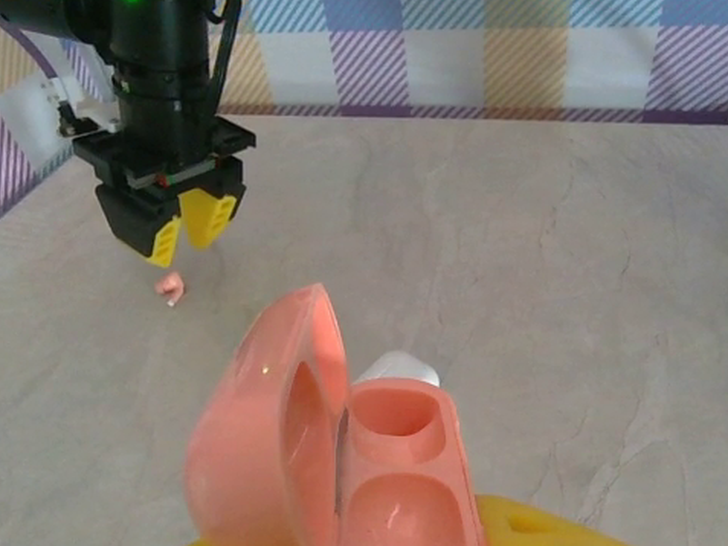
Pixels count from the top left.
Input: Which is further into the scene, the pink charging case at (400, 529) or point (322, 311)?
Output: point (322, 311)
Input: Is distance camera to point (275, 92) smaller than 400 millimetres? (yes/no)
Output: no
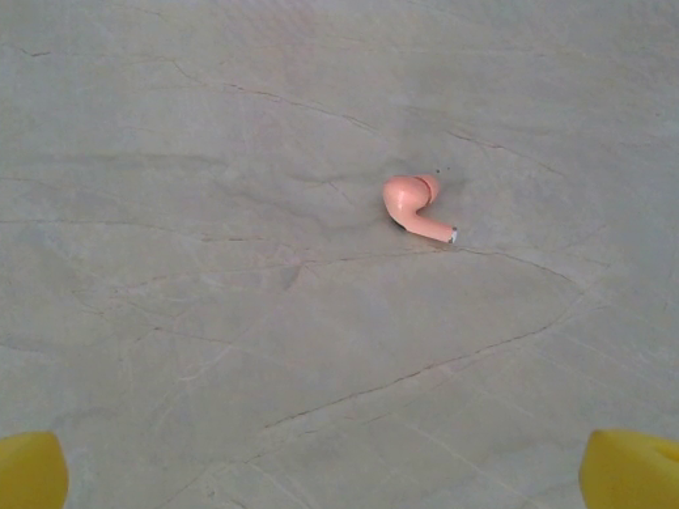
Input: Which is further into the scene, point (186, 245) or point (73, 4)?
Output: point (73, 4)
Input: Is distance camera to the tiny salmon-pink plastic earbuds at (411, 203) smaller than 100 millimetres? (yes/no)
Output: no
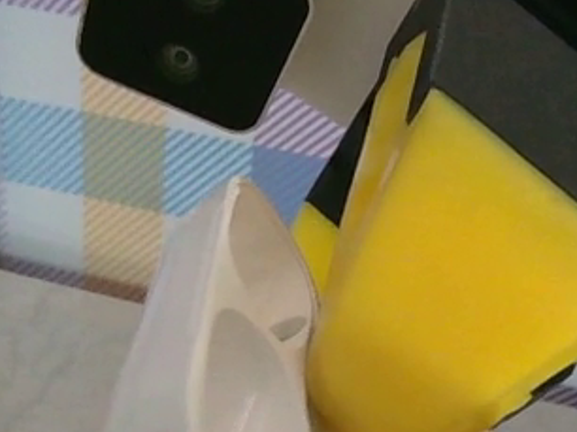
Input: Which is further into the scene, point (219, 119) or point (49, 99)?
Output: point (49, 99)
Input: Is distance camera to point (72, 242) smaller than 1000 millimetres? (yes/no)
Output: yes
